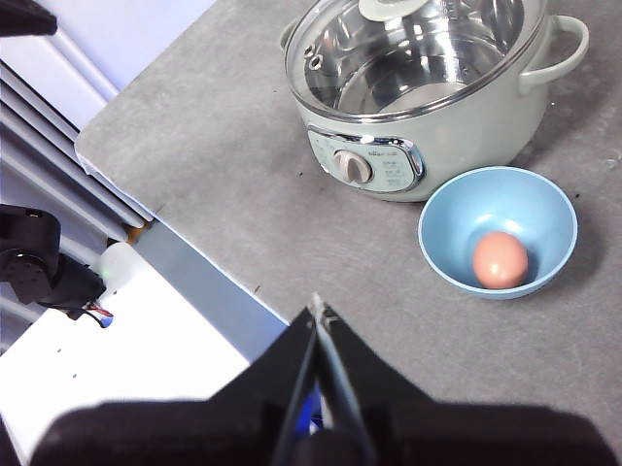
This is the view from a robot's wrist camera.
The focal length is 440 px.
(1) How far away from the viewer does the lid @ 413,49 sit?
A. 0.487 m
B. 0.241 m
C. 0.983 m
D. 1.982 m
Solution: A
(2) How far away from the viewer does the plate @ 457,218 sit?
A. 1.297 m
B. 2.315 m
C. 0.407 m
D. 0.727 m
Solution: C
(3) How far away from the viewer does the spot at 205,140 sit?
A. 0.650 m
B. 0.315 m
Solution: A
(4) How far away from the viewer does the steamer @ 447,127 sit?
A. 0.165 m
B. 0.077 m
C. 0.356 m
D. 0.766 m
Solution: C
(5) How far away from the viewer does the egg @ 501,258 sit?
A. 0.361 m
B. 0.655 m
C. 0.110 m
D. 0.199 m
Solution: A
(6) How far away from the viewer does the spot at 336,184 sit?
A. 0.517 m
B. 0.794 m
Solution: A
